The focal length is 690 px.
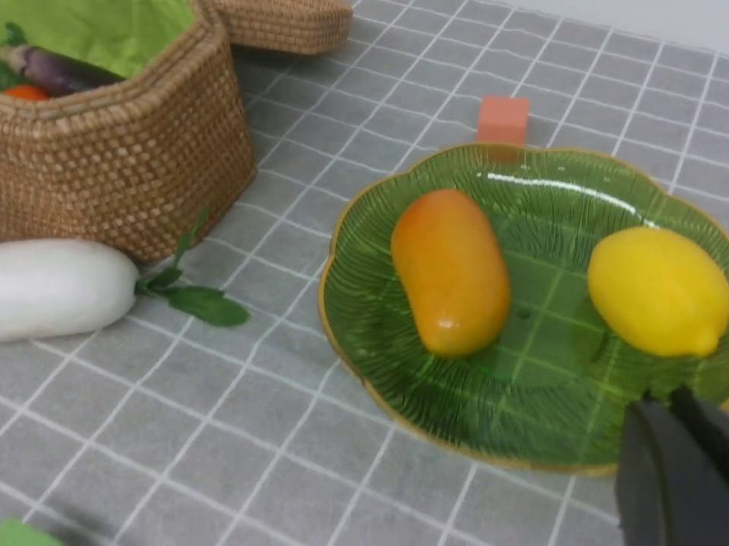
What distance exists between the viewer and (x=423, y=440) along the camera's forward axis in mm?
371

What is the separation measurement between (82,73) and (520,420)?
1.255 feet

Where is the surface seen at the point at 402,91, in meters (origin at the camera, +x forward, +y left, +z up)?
(0.600, -0.033, 0.158)

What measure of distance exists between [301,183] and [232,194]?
5.2 cm

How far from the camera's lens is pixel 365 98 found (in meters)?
0.594

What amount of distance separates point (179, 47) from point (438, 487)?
0.951 feet

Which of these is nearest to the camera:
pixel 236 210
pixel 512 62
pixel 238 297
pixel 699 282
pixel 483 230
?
pixel 699 282

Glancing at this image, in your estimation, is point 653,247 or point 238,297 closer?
point 653,247

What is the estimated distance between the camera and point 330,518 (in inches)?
13.58

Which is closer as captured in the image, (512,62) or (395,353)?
(395,353)

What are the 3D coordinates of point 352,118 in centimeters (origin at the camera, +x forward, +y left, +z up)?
(57.5, 1.0, 12.8)

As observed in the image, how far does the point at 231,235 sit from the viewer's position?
487 mm

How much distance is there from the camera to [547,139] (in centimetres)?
54.3

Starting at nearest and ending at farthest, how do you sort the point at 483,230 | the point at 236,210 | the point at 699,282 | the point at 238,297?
the point at 699,282
the point at 483,230
the point at 238,297
the point at 236,210

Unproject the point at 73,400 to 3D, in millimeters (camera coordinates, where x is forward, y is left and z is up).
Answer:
(402, 166, -73)

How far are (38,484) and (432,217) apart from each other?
0.847ft

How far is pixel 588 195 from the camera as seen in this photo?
0.459 metres

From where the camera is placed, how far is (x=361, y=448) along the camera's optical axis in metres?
0.370

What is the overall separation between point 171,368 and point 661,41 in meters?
0.522

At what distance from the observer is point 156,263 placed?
18.45 inches

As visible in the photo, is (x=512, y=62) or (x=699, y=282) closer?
(x=699, y=282)

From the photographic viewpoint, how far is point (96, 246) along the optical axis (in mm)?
416

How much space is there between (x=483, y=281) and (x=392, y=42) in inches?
14.07
